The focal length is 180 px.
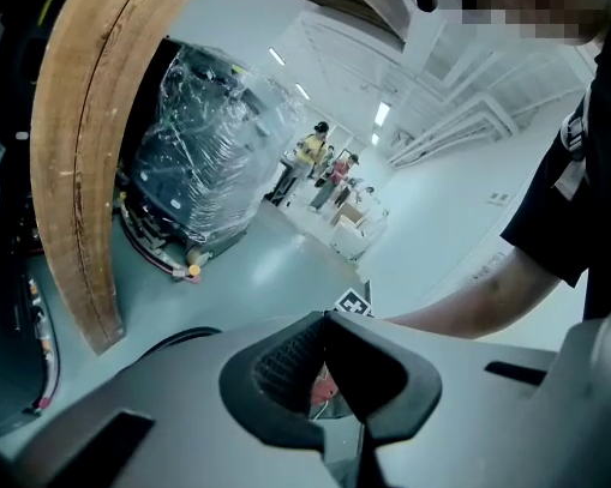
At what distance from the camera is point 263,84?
53.5 cm

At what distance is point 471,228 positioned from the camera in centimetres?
106.6

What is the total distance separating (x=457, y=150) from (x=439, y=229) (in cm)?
164.0

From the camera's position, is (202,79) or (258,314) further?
(258,314)

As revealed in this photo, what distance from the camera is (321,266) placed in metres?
2.223

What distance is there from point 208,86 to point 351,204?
12.991ft

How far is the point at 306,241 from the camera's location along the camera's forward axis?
2.507 metres

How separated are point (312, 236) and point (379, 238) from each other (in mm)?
1295

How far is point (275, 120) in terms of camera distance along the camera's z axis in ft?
2.316

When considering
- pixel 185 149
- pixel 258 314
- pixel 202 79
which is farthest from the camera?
pixel 258 314

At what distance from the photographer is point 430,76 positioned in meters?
1.242

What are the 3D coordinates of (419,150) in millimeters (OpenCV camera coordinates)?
(2339, -1918, 3005)

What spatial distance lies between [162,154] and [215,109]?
0.338 m

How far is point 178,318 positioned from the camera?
81.6cm

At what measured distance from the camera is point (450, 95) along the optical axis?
119.3cm

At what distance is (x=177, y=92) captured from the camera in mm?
513

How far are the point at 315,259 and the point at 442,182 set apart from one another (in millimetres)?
2008

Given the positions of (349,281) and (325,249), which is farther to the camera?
(325,249)

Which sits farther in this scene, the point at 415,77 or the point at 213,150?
the point at 415,77

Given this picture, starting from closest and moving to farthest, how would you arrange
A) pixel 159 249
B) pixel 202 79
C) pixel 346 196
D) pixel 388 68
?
pixel 202 79, pixel 159 249, pixel 388 68, pixel 346 196

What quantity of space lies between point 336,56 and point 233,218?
3.541 metres

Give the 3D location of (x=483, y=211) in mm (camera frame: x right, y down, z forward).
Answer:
(1367, -221, 1009)

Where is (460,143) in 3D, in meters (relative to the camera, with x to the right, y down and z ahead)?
(2.355, -1.515, 1.935)
